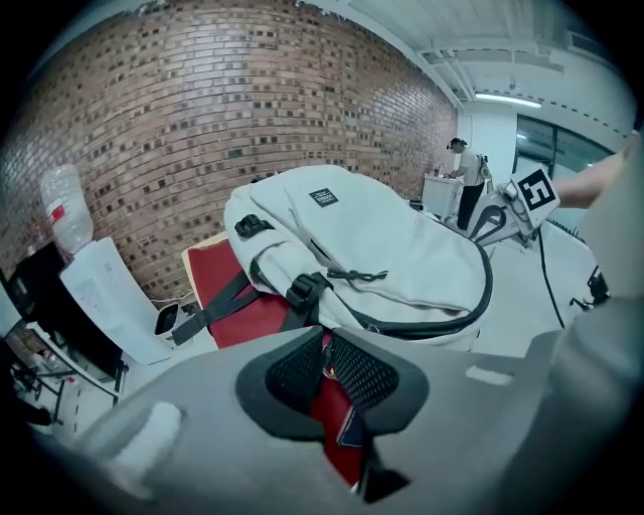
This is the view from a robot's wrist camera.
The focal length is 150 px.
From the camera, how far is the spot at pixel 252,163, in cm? 83.6 centimeters
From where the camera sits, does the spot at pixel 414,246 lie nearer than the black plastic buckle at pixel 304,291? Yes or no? no
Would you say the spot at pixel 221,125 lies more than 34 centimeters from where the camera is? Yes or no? yes
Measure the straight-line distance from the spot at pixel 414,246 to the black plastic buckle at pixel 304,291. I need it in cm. 18.9 centimeters
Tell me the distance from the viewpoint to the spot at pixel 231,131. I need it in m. 0.677 meters
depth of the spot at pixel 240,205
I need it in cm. 22.8 centimeters
